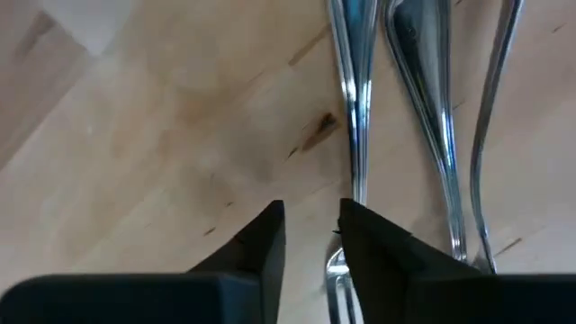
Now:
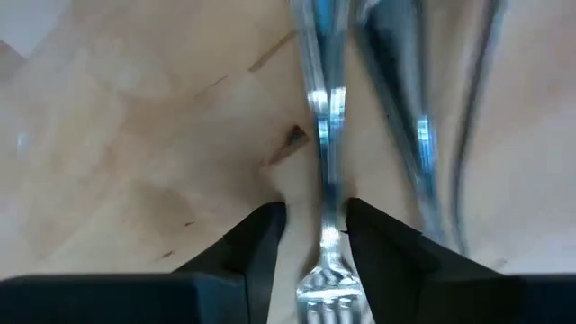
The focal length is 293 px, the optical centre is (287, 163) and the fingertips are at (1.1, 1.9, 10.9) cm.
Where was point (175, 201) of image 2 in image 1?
[218, 184]
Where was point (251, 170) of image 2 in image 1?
[287, 155]
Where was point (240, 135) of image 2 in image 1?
[278, 123]
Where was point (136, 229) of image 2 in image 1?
[184, 208]
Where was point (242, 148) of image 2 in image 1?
[279, 135]
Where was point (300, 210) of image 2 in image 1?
[330, 190]
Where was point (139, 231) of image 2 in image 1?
[187, 211]
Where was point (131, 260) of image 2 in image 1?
[179, 238]
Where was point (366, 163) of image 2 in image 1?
[393, 145]
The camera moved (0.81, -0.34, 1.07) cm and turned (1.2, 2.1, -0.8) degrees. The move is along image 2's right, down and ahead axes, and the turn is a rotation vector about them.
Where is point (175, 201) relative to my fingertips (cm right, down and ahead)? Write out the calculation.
Match in image 1: (218, 184)
Lens distortion: small
Corrected for the turn = (218, 184) rotated by (-1.2, -2.1, 0.8) degrees = (206, 189)
Parallax in x = 206 - 175 = 31 px
Pixels from centre = 206 - 287 = -81 px
Depth = (focal length * move right - pixels from centre * move ahead) / parallax = (293 * 0.81 - (-81) * 1.07) / 31 = (237.33 - (-86.67)) / 31 = 324 / 31 = 10.5 cm
Right of the camera = (x - centre x) * depth / focal length = (175 - 287) * 10.5 / 293 = -4.0 cm
Down from the camera = (y - centre y) * depth / focal length = (201 - 163) * 10.5 / 293 = 1.4 cm
Offset = (right, down, depth) - fingertips = (-4.0, 1.4, 10.5) - (1.1, 1.9, 10.9) = (-5.1, -0.5, -0.4) cm
Would the fingertips close on that exact spot? no
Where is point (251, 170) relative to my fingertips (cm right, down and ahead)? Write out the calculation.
Match in image 1: (287, 155)
Lens distortion: small
Corrected for the turn = (287, 155) rotated by (-1.2, -2.1, 0.8) degrees = (276, 161)
Parallax in x = 276 - 251 = 25 px
Pixels from centre = 276 - 287 = -11 px
Depth = (focal length * move right - pixels from centre * move ahead) / parallax = (293 * 0.81 - (-11) * 1.07) / 25 = (237.33 - (-11.77)) / 25 = 249.1 / 25 = 10.0 cm
Right of the camera = (x - centre x) * depth / focal length = (251 - 287) * 10.0 / 293 = -1.2 cm
Down from the camera = (y - centre y) * depth / focal length = (170 - 163) * 10.0 / 293 = 0.2 cm
Offset = (right, down, depth) - fingertips = (-1.2, 0.2, 10.0) - (1.1, 1.9, 10.9) = (-2.3, -1.7, -0.9) cm
Would the fingertips close on that exact spot? no
